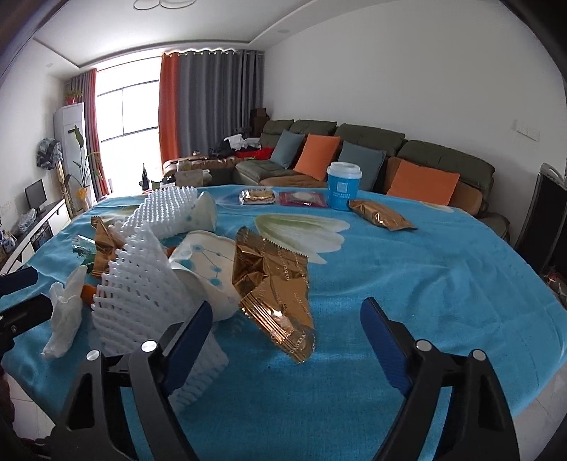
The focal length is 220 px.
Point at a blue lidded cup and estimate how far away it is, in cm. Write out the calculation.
Location: (343, 188)
Edge pixels: (327, 186), (359, 186)
Size in pixels = 359 − 327 = 32 px
Physical size ≈ 5.5 cm
Depth = focal length × physical size ÷ size in pixels = 220 × 5.5 ÷ 32 = 37.8 cm
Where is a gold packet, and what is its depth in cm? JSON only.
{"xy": [381, 214], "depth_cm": 31.9}
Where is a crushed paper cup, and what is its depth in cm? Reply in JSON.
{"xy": [209, 262], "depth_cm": 17.0}
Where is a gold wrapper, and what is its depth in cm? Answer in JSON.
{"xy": [273, 283], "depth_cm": 14.5}
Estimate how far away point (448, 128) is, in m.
1.08
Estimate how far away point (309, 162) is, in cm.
186.3
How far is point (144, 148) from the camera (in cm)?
298.0
